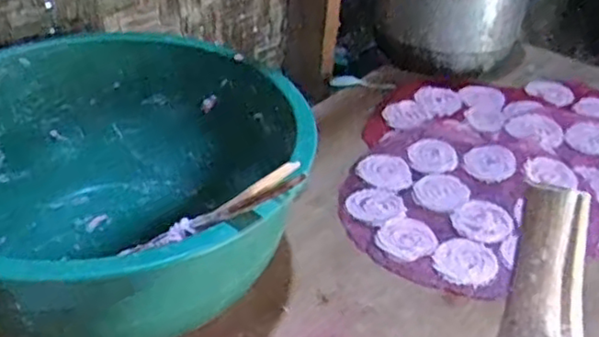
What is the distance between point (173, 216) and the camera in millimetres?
931

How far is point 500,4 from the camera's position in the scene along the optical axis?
1.138m

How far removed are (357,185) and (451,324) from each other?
0.274m

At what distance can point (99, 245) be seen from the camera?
875 mm

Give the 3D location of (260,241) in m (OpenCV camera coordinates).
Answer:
(-0.041, 0.076, 0.711)

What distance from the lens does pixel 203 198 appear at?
96.9 cm

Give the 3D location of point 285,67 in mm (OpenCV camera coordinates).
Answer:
(-28, -198, 1320)

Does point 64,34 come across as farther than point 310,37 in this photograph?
No

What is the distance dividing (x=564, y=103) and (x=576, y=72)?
0.135 meters

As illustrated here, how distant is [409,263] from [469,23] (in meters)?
0.500

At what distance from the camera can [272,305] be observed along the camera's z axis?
0.770 m

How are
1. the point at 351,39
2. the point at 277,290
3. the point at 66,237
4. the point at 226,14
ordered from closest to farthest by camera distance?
the point at 277,290, the point at 66,237, the point at 226,14, the point at 351,39

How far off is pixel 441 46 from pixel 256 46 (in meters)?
0.335

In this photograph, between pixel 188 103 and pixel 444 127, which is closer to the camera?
pixel 188 103

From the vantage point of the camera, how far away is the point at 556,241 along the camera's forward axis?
39.4 centimetres

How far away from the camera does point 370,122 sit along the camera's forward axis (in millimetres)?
1097

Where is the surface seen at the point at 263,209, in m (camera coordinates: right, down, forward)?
(-0.034, 0.038, 0.629)

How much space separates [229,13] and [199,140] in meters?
0.329

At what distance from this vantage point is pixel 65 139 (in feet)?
3.037

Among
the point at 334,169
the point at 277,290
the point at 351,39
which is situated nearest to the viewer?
the point at 277,290

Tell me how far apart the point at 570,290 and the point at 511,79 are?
0.830 meters

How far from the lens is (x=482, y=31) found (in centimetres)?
116.6

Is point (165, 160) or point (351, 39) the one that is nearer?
point (165, 160)
